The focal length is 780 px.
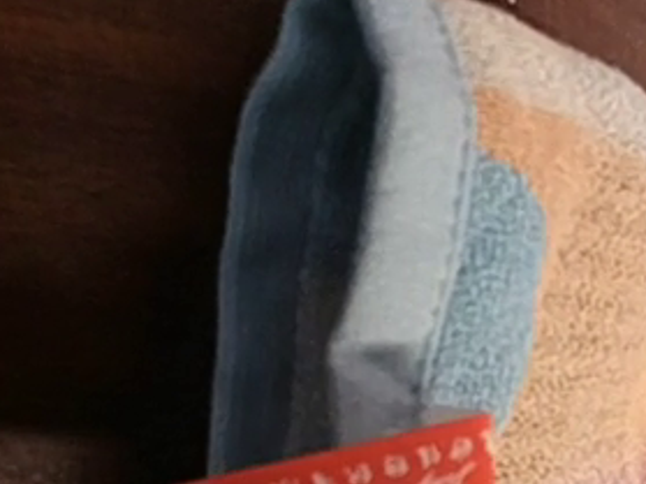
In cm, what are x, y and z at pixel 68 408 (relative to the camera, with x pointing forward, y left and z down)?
(9.9, 3.4, 2.2)

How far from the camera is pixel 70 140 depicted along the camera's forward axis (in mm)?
97

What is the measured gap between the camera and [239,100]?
11.3 centimetres

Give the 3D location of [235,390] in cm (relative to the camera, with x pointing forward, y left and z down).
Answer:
(10.9, 1.3, 2.1)

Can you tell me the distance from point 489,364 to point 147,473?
5.2cm

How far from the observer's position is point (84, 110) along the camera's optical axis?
97 millimetres

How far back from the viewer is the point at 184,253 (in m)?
0.109

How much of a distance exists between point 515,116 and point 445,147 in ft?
0.055

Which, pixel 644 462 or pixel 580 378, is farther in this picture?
pixel 644 462

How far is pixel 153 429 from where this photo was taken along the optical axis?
0.107 m

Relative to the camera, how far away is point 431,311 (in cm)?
9.6

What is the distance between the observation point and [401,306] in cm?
9.4

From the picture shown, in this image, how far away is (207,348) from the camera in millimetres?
112

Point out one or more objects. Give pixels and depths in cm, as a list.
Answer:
- towel (561, 290): 12.4 cm

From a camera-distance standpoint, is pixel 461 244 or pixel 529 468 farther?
pixel 529 468

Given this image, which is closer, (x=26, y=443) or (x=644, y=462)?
(x=26, y=443)
